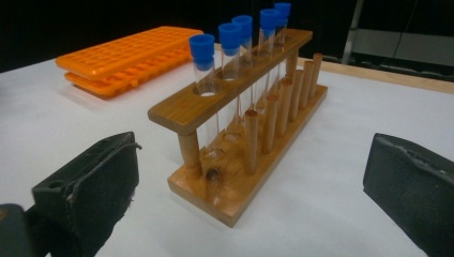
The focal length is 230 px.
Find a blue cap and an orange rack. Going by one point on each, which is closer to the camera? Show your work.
Blue cap: pixel (200, 41), depth ≈ 15.6 cm
Orange rack: pixel (112, 66), depth ≈ 33.7 cm
Depths: 15.6 < 33.7
Answer: blue cap
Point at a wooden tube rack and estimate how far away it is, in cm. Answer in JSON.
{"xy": [217, 184], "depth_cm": 19.1}
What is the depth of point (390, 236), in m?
0.16
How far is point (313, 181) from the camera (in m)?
0.21
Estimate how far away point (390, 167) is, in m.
0.07
